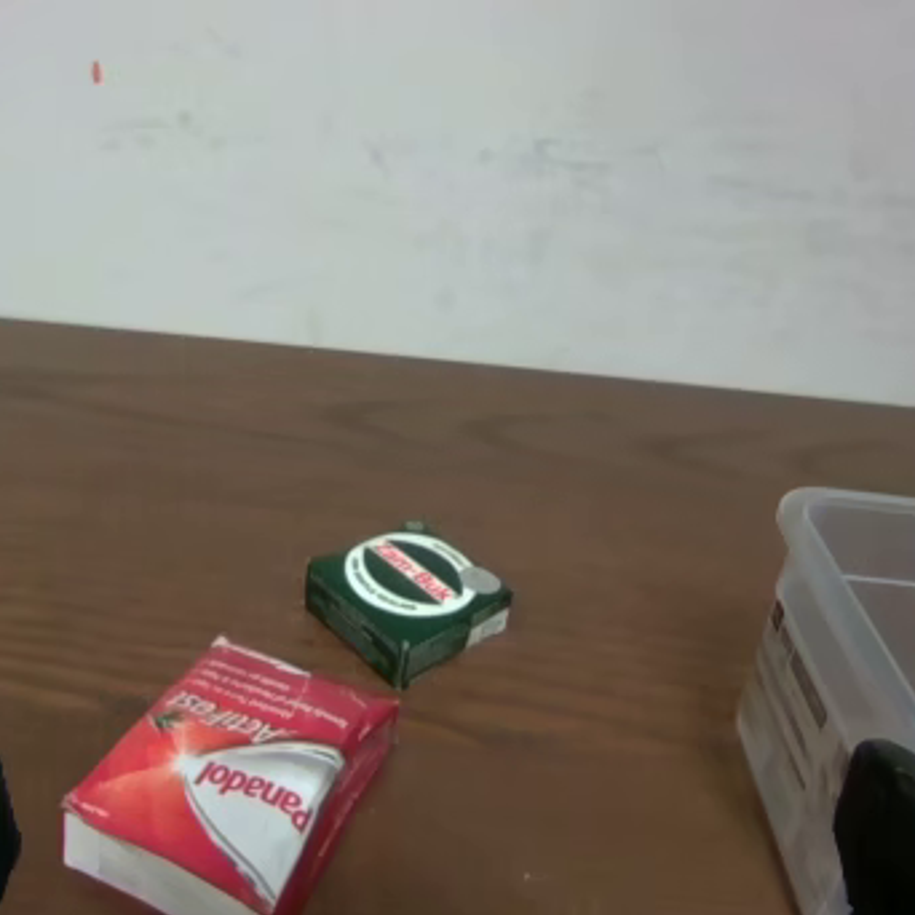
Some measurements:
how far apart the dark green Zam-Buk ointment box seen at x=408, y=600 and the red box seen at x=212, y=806 0.124 meters
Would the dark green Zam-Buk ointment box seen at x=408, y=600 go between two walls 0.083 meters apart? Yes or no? yes
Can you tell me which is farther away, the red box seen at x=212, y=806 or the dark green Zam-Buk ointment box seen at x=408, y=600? the dark green Zam-Buk ointment box
